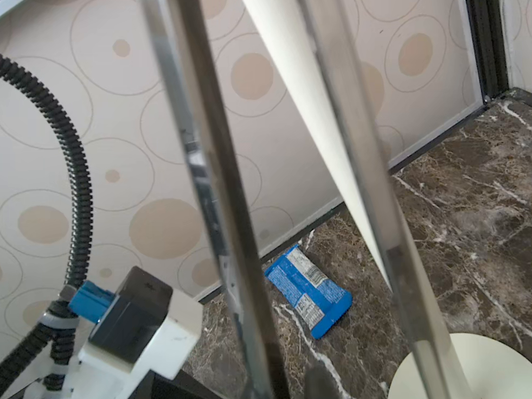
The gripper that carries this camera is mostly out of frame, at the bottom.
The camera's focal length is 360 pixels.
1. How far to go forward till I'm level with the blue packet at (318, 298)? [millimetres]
275
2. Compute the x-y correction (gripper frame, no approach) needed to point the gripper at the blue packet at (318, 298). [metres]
0.037 right, 0.228 down
